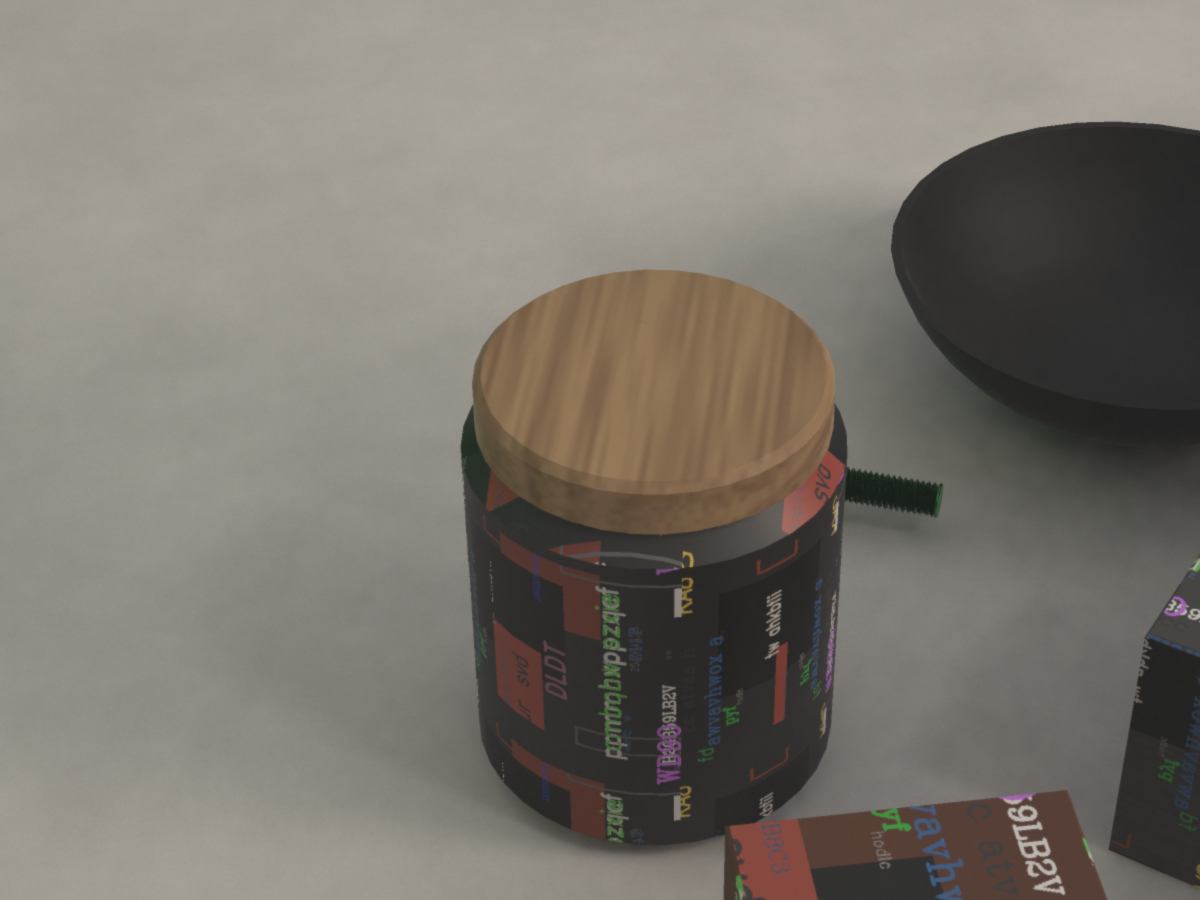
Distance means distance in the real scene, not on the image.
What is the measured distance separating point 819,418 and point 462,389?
213 millimetres

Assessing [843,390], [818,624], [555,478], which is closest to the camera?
[555,478]

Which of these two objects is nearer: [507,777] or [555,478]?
[555,478]

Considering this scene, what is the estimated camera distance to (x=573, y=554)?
0.53 metres

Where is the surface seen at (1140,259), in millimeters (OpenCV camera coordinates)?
(166, -59, 759)

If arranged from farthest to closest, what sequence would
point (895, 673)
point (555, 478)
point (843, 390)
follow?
1. point (843, 390)
2. point (895, 673)
3. point (555, 478)

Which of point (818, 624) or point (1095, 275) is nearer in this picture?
point (818, 624)

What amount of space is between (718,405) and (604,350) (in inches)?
1.26

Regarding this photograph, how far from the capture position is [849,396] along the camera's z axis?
722mm

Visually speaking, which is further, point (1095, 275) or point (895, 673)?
point (1095, 275)

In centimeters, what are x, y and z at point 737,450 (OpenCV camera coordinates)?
(2.9, 0.0, 52.5)

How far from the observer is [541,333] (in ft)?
1.83

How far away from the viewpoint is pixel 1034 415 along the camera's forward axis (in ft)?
2.22

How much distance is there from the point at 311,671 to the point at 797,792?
132 millimetres

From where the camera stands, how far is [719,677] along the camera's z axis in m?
0.55

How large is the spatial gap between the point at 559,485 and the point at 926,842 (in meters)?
0.11

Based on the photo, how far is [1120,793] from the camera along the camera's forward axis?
1.879ft

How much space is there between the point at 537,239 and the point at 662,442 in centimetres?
27.0

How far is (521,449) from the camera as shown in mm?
528

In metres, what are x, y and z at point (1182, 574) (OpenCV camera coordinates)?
(0.156, 0.033, 0.661)

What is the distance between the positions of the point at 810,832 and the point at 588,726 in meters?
0.07

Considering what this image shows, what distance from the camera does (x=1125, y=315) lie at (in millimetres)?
744

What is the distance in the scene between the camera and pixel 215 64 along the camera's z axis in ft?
2.87
